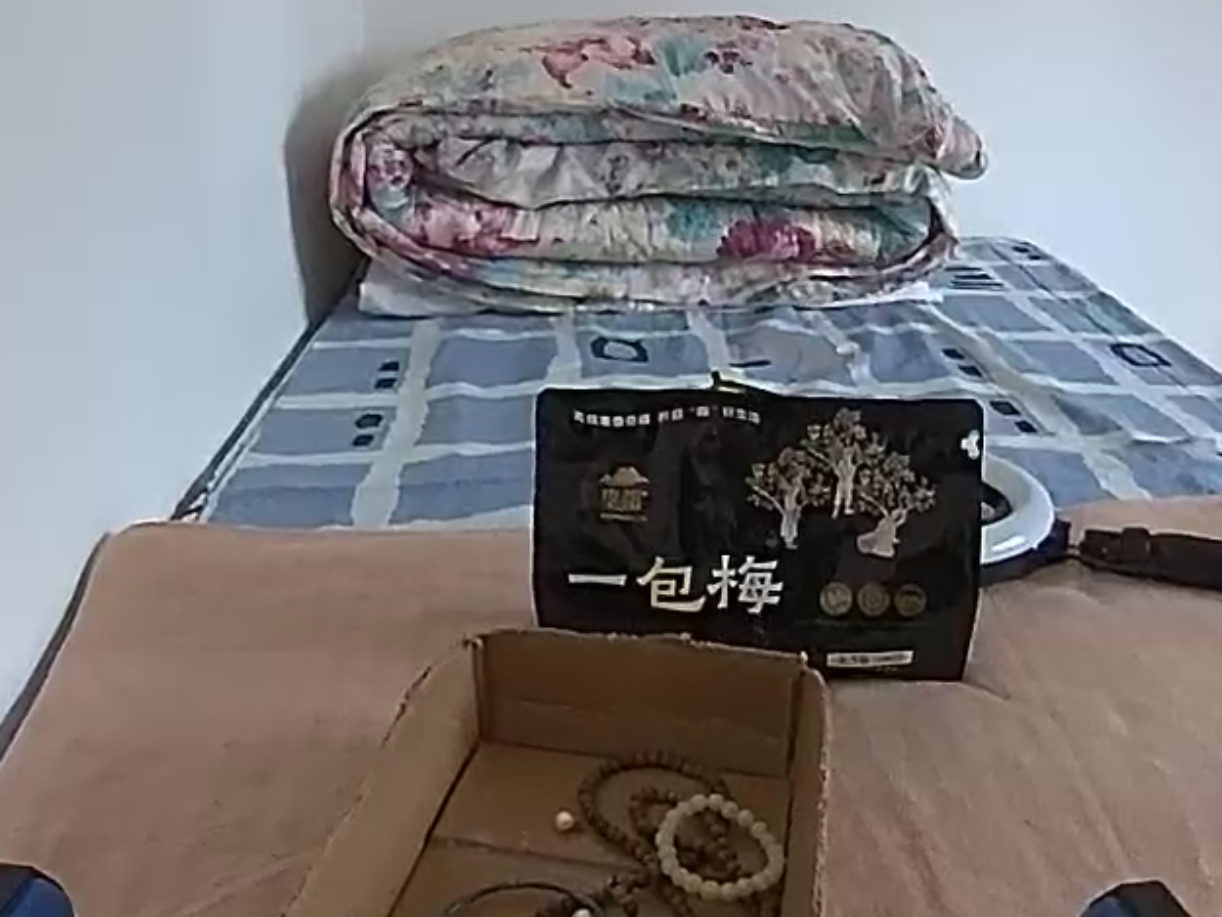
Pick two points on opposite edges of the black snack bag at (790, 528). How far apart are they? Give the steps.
Actual span ≈ 23.3 cm
Edge pixels: (535, 509), (977, 542)
Span in pixels = √((977 − 535)² + (542 − 509)²) = 443 px
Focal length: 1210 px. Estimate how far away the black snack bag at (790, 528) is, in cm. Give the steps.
Distance from the camera = focal length × actual span ÷ span in pixels = 1210 × 23.3 ÷ 443 = 63.6 cm
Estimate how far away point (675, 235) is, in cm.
133.4
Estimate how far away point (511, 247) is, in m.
1.318
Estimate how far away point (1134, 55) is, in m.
1.674
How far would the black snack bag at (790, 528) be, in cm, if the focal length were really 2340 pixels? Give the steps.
Distance from the camera = focal length × actual span ÷ span in pixels = 2340 × 23.3 ÷ 443 = 123.1 cm
